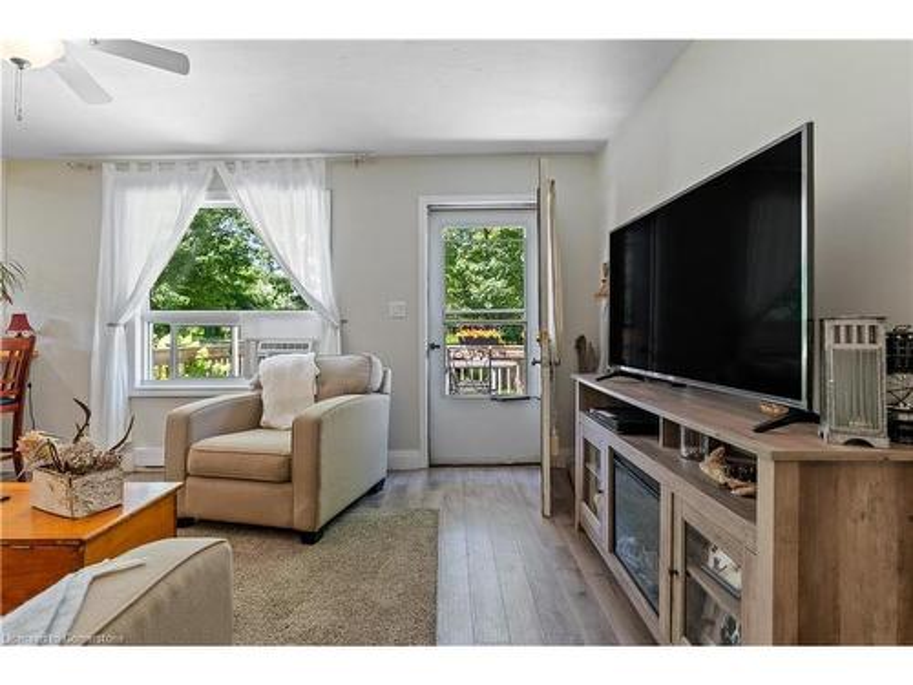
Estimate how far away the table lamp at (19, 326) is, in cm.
346.1
